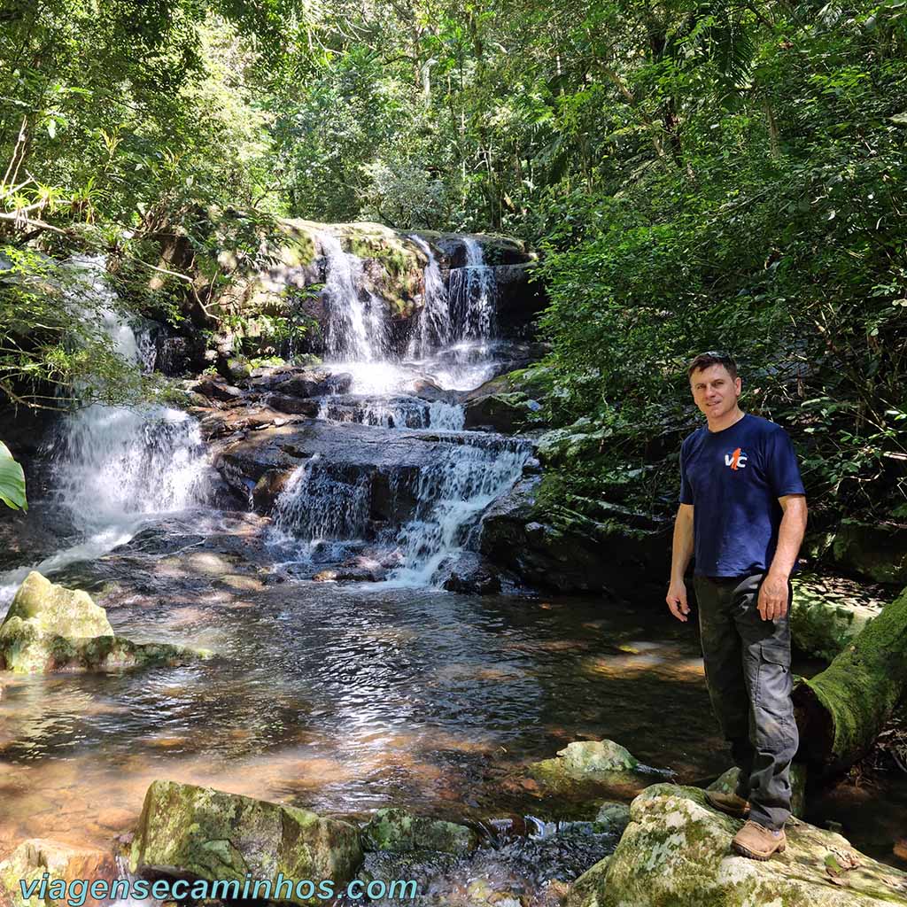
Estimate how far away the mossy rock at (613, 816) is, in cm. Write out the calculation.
Edge pixels: (595, 819), (629, 819)
Real size ~ 17.3 cm
Apparent size = 629 - 595 = 34 px
Focal length ~ 680 px
Depth = focal length * real size / apparent size = 680 * 17.3 / 34 = 346.0 cm
